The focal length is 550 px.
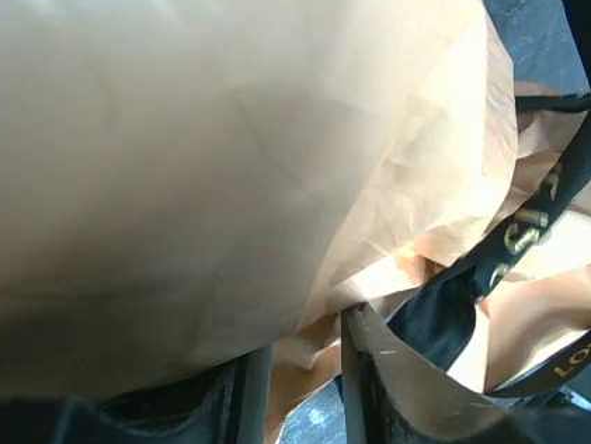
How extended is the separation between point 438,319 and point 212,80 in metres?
0.10

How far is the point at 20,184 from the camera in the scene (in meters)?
0.08

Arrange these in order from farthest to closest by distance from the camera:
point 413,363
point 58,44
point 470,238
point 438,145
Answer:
point 470,238 → point 438,145 → point 413,363 → point 58,44

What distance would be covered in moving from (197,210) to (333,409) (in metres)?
0.16

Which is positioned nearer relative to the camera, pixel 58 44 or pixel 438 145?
pixel 58 44

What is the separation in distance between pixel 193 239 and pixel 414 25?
5.6 cm

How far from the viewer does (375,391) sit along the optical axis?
87mm

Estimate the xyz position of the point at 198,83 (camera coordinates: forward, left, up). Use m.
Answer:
(0.084, 0.015, 0.021)

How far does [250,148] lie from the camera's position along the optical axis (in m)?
0.09

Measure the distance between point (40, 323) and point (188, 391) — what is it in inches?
1.04

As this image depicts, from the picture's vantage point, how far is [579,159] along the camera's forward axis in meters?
0.14

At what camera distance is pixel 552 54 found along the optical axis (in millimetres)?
247

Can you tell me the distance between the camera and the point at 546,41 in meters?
0.24

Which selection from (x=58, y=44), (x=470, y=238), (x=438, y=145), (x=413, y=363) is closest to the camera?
(x=58, y=44)

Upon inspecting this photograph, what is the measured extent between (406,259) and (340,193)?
4.3cm

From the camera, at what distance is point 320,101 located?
0.10 m

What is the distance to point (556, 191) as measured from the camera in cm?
13.8

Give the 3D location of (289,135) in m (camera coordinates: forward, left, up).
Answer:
(0.095, 0.001, 0.015)

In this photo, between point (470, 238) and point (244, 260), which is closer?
point (244, 260)

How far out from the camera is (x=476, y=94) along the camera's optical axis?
11.8cm

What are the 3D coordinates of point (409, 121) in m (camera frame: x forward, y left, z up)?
(0.111, -0.023, 0.020)

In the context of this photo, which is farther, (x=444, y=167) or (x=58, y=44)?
(x=444, y=167)
